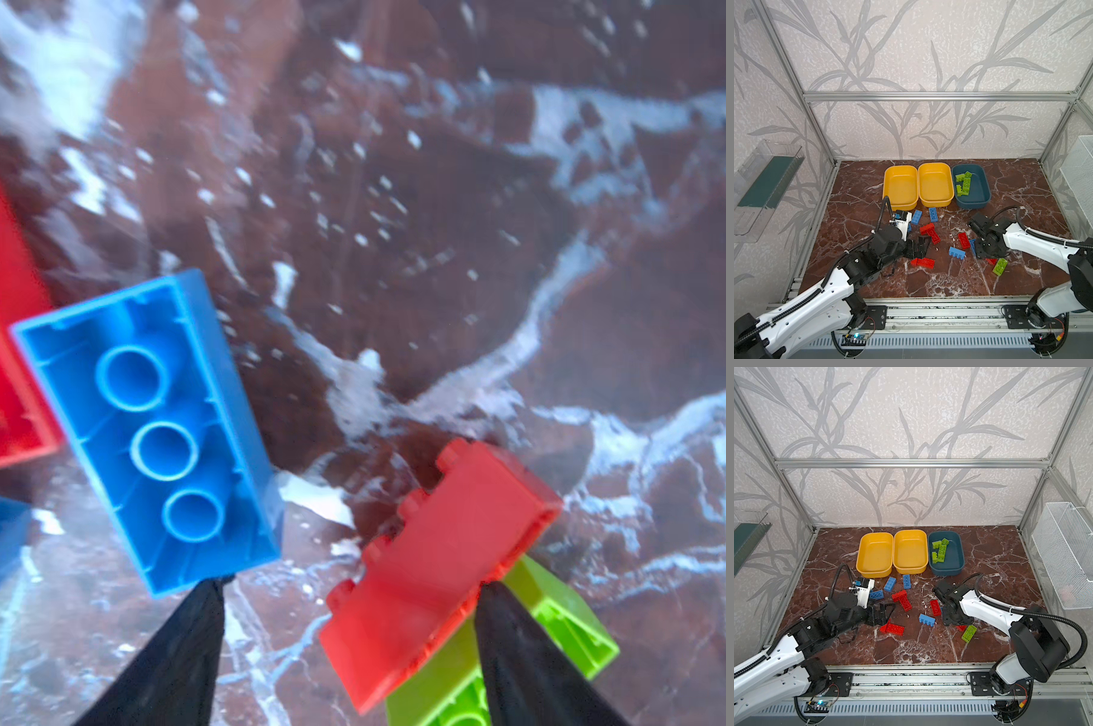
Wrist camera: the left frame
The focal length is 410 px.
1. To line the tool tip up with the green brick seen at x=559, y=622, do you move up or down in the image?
down
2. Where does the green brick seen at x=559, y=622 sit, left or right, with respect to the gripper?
right
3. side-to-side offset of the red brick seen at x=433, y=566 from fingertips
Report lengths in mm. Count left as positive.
-22
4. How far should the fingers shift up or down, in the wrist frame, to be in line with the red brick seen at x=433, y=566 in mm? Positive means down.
-5
